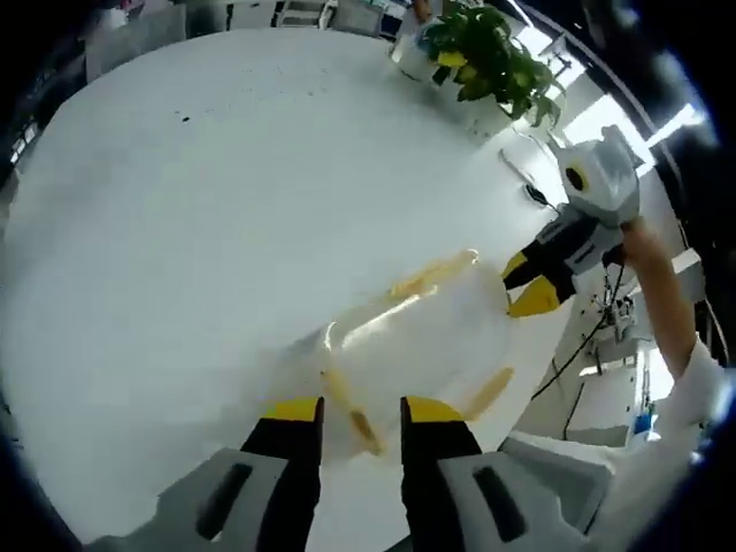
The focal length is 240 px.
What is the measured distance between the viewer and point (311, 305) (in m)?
0.215

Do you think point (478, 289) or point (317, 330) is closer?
point (317, 330)

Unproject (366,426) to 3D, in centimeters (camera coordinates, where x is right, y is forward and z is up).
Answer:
(0.0, 19.0, -12.5)

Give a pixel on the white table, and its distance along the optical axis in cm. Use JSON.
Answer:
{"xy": [196, 196], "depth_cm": 20.7}

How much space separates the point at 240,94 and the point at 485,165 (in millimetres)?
505

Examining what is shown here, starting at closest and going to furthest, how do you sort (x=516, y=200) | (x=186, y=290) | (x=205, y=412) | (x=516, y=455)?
(x=205, y=412)
(x=186, y=290)
(x=516, y=455)
(x=516, y=200)

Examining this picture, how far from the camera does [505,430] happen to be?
231mm

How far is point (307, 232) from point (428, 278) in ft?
0.458

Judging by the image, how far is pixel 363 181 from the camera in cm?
28.9

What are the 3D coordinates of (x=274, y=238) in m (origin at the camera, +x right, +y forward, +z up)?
(-0.090, 0.224, 0.045)

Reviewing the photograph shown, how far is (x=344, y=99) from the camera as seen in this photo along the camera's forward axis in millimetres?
354

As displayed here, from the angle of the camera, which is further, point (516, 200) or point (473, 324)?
point (516, 200)

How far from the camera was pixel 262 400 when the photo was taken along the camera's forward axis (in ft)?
0.561

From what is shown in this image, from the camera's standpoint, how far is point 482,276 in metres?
0.301

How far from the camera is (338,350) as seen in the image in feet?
0.679

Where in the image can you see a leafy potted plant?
(489,58)

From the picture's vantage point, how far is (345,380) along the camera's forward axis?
200 millimetres

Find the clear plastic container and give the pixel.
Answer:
(420, 328)

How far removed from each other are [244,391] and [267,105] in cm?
40.0

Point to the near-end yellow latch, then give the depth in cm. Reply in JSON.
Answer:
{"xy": [359, 423], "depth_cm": 18.9}
